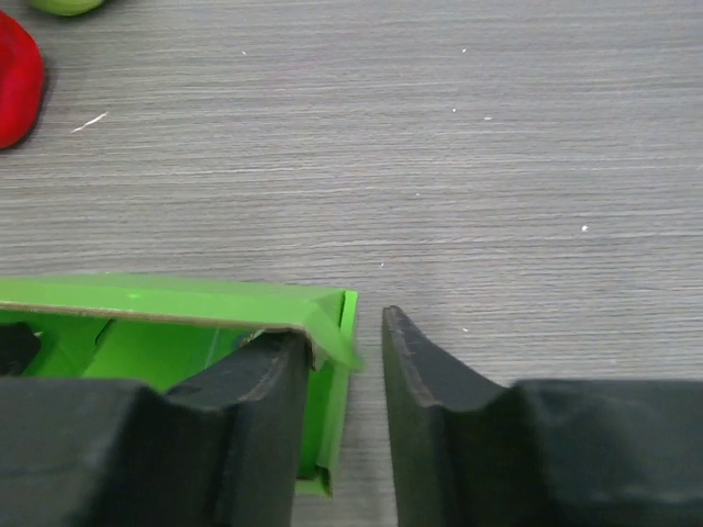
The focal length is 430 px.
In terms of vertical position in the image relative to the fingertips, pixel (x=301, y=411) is further down.
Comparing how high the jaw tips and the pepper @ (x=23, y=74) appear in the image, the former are lower.
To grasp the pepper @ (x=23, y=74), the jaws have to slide left.
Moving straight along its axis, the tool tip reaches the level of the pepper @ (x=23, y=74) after 175 millimeters.
